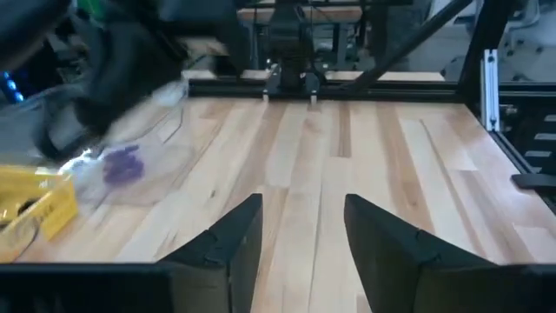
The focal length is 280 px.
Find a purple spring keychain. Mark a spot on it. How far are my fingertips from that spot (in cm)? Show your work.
Where the fingertips would meet: pixel (305, 208), depth: about 11.0 cm
Purple spring keychain: pixel (124, 166), depth: about 44.5 cm
Ahead = object depth - fingertip depth = 44.5 - 11.0 = 33.5 cm
Right of the fingertips: about -25.7 cm
Down from the fingertips: about -0.7 cm
Total distance = sqrt(ahead^2 + right^2 + down^2) = sqrt(33.5^2 + (-25.7)^2 + (-0.7)^2) = 42.2 cm
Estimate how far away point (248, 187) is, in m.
0.413
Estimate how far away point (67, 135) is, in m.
0.210
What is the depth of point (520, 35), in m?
2.978
